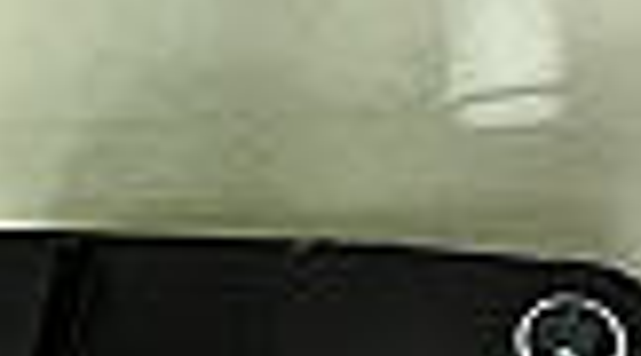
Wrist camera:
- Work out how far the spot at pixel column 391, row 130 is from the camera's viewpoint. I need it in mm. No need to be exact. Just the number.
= 815
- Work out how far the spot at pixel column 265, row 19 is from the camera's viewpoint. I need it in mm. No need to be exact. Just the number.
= 889
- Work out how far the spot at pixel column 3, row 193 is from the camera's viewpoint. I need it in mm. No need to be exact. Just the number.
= 910
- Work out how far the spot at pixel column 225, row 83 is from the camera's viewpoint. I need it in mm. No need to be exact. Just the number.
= 877
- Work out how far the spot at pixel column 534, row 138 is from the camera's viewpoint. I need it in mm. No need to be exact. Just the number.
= 780
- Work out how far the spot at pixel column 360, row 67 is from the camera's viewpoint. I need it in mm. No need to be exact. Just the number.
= 844
